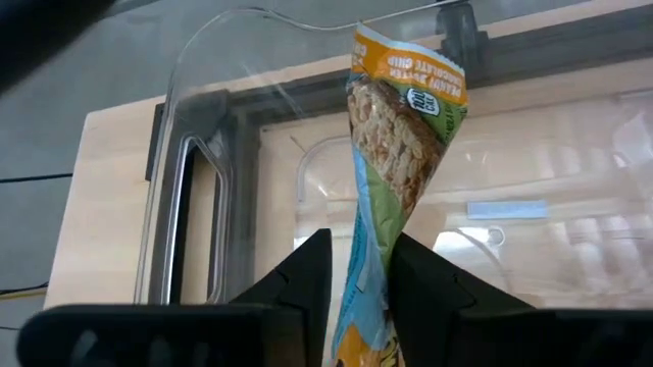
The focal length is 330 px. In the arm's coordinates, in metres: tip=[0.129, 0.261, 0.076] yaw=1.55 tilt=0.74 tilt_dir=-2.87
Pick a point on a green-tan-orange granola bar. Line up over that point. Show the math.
Green-tan-orange granola bar: pixel (401, 133)
Going straight down, the gripper lands at: (386, 271)
Error right in the image ≈ 0.017 m
Error up in the image ≈ 0.021 m
Image right, in the arm's axes = (cos(yaw), sin(yaw)) = (cos(1.55), sin(1.55)) = (0.021, 1.000)
Image up, in the arm's axes = (-sin(yaw), cos(yaw)) = (-1.000, 0.021)
Move = error right · image right + error up · image up = 0.017 · (0.021, 1.000) + 0.021 · (-1.000, 0.021) = (-0.021, 0.017) m
Target = tip + move = (0.129, 0.261) + (-0.021, 0.017) = (0.108, 0.278) m
Length of the move = √((-0.021)² + 0.017²) = 0.027 m
Lined up already (within 0.02 m)? 0.027 ≥ 0.02, so no
